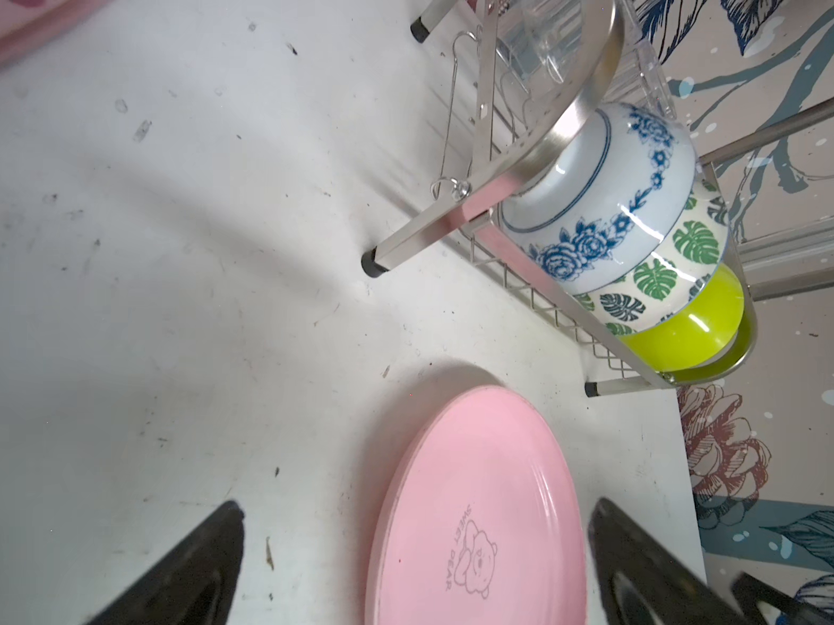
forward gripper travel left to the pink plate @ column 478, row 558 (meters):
0.08
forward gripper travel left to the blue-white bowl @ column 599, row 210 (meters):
0.12
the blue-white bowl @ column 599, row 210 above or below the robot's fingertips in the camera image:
above
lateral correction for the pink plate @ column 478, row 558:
right
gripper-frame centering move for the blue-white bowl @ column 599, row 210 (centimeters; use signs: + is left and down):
-10, -5
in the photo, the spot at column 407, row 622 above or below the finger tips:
below
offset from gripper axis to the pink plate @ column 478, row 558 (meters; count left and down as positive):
-0.04, 0.15
